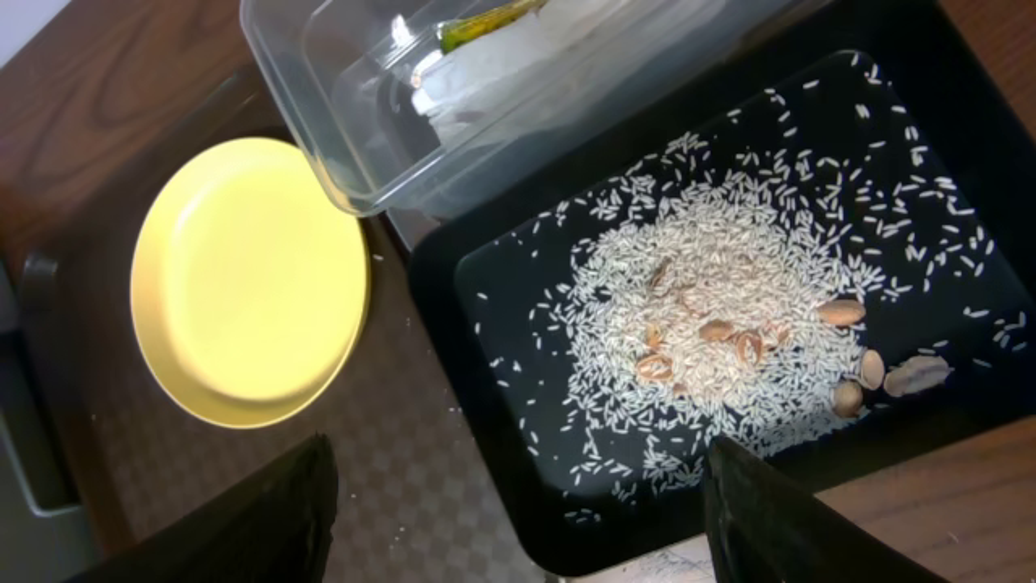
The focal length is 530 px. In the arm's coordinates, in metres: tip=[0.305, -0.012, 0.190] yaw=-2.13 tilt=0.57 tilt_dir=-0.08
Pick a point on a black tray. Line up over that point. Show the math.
Black tray: pixel (900, 33)
Going straight down, the gripper lands at: (619, 380)
Gap right in the image ≈ 0.133 m
Gap up in the image ≈ 0.166 m
Image right, in the arm's axes = (cos(yaw), sin(yaw)) = (cos(-2.13), sin(-2.13)) = (-0.531, -0.848)
Image up, in the arm's axes = (-sin(yaw), cos(yaw)) = (0.848, -0.531)
Move = gap right × image right + gap up × image up = 0.133 × (-0.531, -0.848) + 0.166 × (0.848, -0.531) = (0.070, -0.201) m
Target = tip + move = (0.305, -0.012) + (0.070, -0.201) = (0.375, -0.213) m
Distance to move = √(0.070² + (-0.201)²) = 0.213 m
Lined up before moving (within 0.02 m)? 0.213 ≥ 0.02, so no
